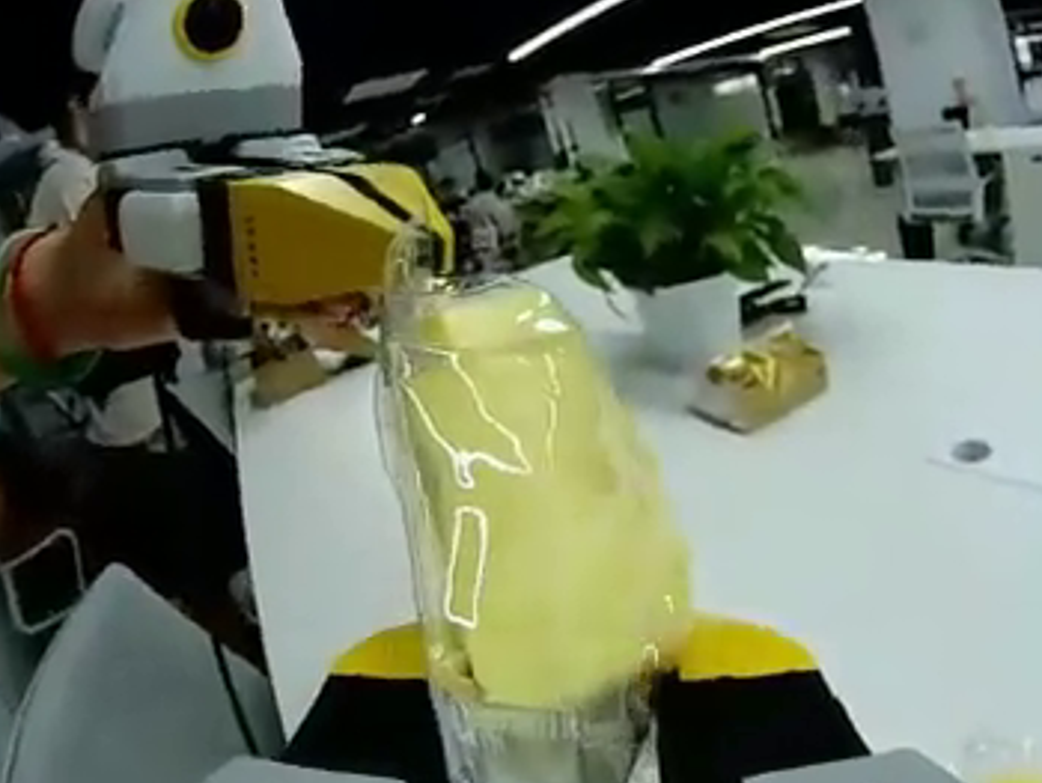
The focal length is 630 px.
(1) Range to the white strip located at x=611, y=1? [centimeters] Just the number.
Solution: 505.5
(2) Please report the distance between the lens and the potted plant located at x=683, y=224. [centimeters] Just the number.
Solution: 78.6
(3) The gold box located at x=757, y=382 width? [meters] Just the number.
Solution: 0.086
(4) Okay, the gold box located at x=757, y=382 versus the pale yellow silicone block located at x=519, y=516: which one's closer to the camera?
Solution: pale yellow silicone block
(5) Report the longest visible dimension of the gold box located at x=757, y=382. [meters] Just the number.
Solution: 0.156
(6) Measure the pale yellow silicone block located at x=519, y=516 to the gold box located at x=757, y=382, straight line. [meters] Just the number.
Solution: 0.601
